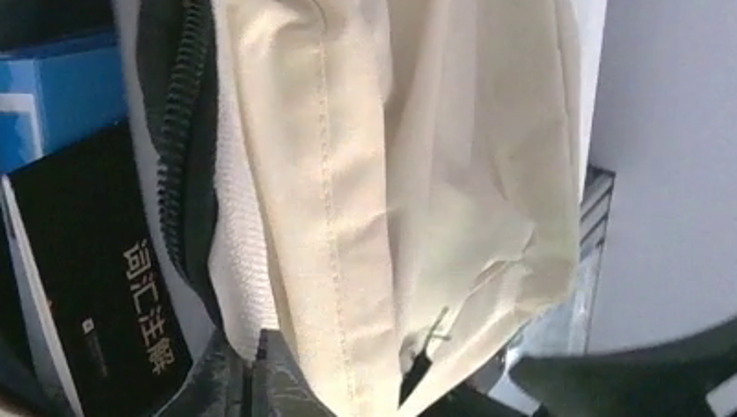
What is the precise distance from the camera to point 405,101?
345mm

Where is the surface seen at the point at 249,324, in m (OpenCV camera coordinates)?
(-0.021, 0.021, 0.138)

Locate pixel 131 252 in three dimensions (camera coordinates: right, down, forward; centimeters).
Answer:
(-5.5, 1.0, 17.8)

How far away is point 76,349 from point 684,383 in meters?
0.305

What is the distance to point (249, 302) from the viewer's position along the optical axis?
14.0 centimetres

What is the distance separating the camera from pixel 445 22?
355mm

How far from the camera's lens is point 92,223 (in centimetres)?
17.0

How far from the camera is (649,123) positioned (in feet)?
2.417

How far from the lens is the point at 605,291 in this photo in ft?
2.833

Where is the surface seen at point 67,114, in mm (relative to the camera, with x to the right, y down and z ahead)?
(-66, -21, 166)

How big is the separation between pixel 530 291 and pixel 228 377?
1.169 feet

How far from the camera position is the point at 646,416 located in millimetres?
387

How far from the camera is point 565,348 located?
2.783 ft

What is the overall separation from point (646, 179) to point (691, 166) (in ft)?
0.146

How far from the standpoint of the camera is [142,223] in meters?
0.179

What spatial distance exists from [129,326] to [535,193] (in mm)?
289

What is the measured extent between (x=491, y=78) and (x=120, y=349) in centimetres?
27.7

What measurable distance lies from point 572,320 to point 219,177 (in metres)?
0.746

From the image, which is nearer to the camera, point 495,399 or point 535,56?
point 535,56
